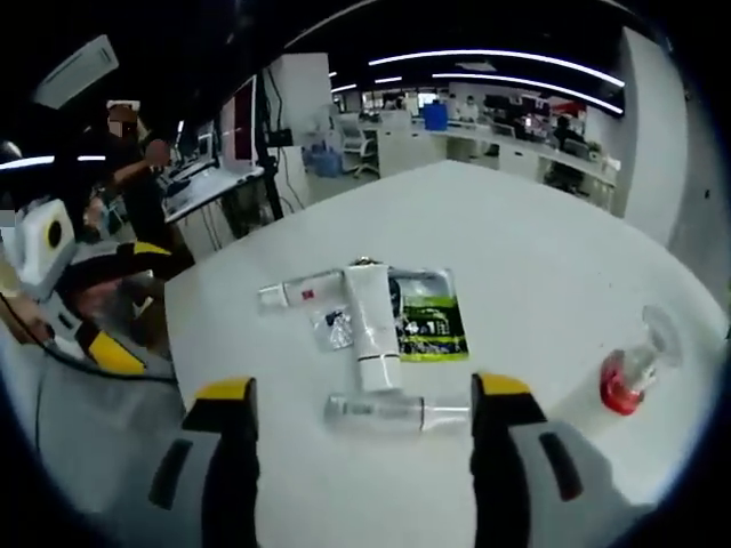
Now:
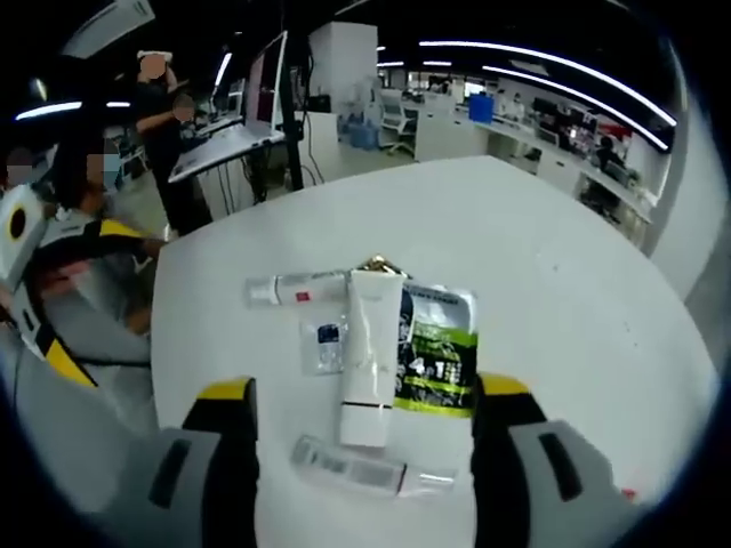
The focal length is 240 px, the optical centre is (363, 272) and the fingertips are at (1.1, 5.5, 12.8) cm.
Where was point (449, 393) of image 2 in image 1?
[443, 343]
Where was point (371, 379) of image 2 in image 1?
[378, 338]
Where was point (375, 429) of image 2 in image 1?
[391, 375]
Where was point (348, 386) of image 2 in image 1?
[361, 346]
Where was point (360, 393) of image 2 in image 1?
[371, 349]
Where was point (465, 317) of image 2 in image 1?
[444, 287]
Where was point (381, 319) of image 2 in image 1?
[376, 298]
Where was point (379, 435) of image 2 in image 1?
[395, 379]
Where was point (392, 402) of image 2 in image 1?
[398, 355]
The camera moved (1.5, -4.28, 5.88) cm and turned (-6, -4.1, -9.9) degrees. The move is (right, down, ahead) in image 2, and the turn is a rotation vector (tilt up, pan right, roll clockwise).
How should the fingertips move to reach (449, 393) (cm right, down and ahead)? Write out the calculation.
Same point in image 1: (443, 343)
Lens distortion: too large to triangulate
Depth by eye ≈ 19.1 cm
Right of the camera ≈ 7.9 cm
Down from the camera ≈ 11.2 cm
Offset = (right, down, depth) − fingertips = (7.9, 11.2, 19.1) − (1.1, 5.5, 12.8) = (6.8, 5.7, 6.3) cm
Between the fingers? no
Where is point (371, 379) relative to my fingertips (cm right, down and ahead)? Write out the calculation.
Same point in image 1: (378, 338)
Lens distortion: too large to triangulate
Depth by eye ≈ 17.9 cm
Right of the camera ≈ 0.7 cm
Down from the camera ≈ 8.6 cm
Offset = (right, down, depth) − fingertips = (0.7, 8.6, 17.9) − (1.1, 5.5, 12.8) = (-0.4, 3.1, 5.1) cm
Between the fingers? no
